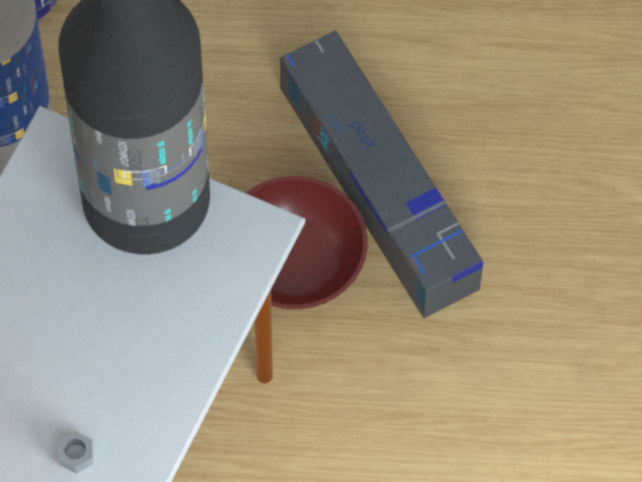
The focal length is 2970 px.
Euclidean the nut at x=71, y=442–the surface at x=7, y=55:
29 centimeters
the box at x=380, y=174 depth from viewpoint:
194 centimeters
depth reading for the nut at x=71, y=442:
168 centimeters
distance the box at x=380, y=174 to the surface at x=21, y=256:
30 centimeters
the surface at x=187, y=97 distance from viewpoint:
159 centimeters
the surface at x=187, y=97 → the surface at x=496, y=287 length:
43 centimeters
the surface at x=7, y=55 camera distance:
186 centimeters
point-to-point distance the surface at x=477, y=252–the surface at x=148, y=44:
48 centimeters
